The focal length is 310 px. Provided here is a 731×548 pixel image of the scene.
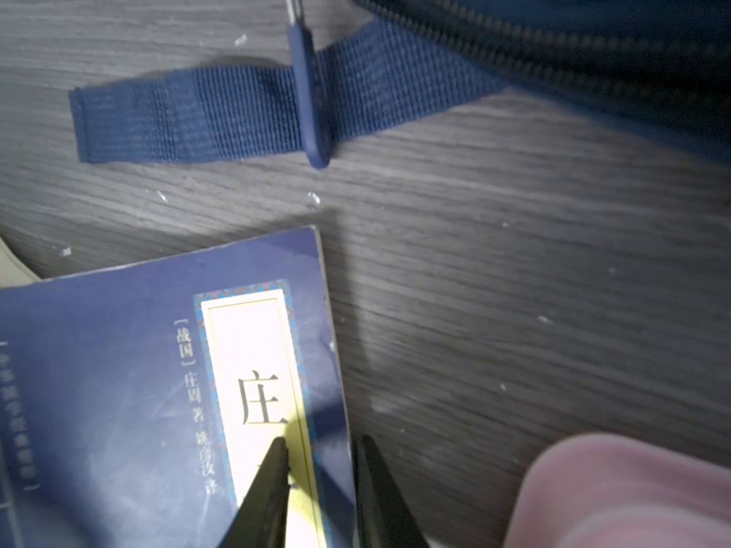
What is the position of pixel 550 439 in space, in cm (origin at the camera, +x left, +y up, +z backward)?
(-4.6, -3.9, -8.4)

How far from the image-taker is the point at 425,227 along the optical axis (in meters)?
0.085

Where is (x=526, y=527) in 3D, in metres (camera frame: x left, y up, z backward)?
(-0.041, -0.061, -0.084)

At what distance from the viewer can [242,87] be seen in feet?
0.293

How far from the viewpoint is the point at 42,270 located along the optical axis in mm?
124

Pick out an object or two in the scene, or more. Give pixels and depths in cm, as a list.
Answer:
- backpack strap [189, 121]: 9.5 cm

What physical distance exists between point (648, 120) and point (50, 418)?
18.1cm

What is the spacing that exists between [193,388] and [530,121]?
0.112 m

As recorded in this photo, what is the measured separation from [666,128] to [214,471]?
13.7cm

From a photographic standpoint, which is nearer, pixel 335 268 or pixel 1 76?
pixel 335 268

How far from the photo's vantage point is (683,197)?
7.3 cm

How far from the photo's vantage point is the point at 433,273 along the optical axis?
0.086 m

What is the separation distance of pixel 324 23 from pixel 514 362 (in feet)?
0.327

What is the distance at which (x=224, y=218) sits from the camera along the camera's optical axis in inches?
3.93

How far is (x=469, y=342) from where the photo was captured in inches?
3.38

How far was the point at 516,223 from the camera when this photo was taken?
8.0cm

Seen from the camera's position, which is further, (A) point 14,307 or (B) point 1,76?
(B) point 1,76
